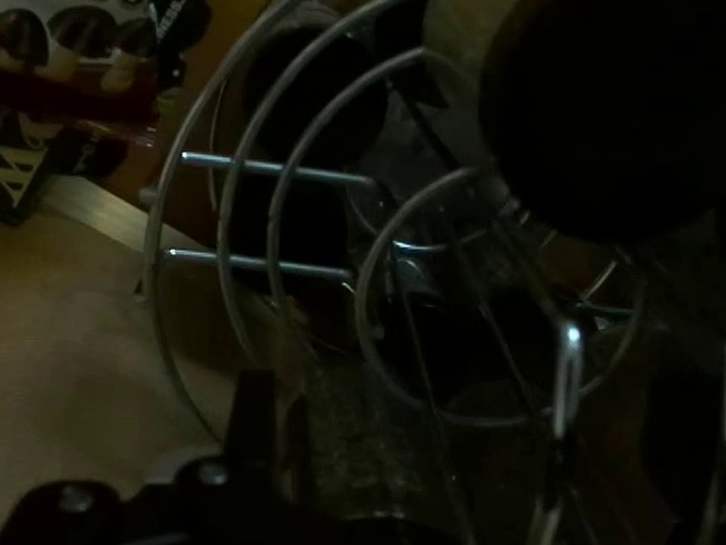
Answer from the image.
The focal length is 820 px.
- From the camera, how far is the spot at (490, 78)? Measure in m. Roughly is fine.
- 0.13 meters.
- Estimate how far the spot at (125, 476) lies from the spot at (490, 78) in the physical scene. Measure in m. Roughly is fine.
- 0.16 meters.
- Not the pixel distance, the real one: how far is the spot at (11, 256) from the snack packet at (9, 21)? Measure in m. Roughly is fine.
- 0.09 meters.
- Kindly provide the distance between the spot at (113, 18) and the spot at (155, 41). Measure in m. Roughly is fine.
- 0.02 meters.
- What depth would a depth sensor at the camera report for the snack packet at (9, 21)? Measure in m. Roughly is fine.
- 0.23 meters.
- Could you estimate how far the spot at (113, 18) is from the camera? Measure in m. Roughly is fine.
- 0.24 meters.
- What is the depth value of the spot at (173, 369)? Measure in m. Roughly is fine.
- 0.27 meters.
